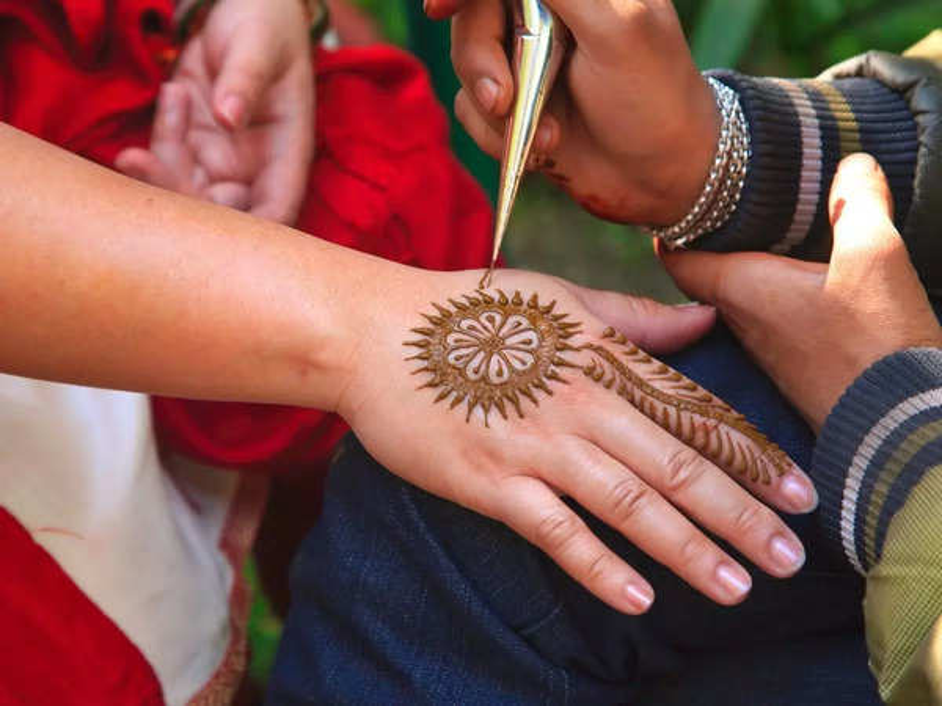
closer one (the point at [391, 425], the point at [369, 200])	point at [391, 425]
the silver beaded bracelet @ [718, 176] z-depth (millimeters)	596
the point at [77, 422] camera range (millimeters)	577
the point at [52, 479] distance from lens (millimeters)	561
